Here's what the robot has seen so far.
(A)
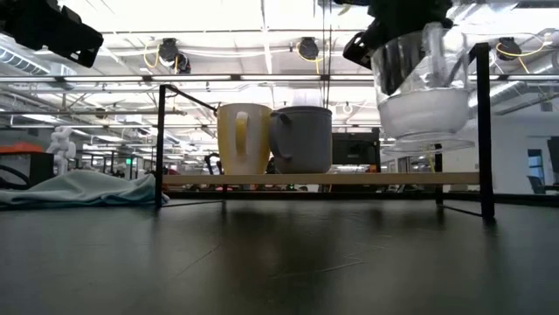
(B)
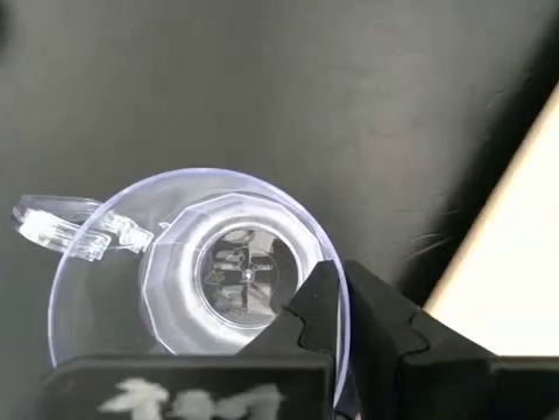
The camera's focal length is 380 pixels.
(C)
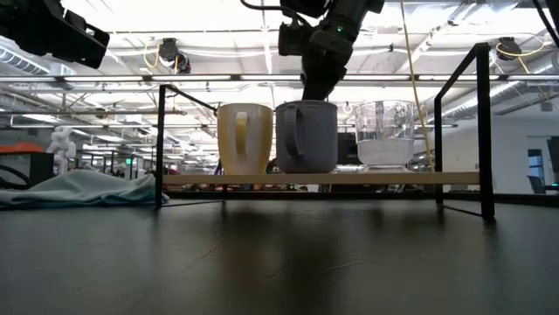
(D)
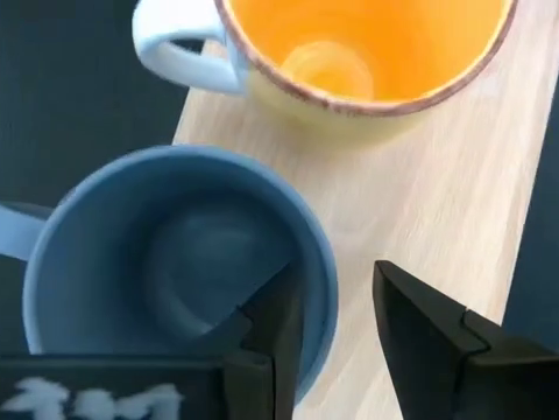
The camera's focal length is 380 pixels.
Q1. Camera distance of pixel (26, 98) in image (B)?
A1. I'd estimate 23.8 cm.

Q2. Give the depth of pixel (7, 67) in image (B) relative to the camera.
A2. Roughly 24.0 cm.

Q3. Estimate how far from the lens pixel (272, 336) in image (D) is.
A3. Estimated at 6.3 cm.

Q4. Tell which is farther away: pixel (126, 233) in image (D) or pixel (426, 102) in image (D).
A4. Looks like pixel (126, 233) in image (D).

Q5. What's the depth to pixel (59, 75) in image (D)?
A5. Its depth is about 24.4 cm.

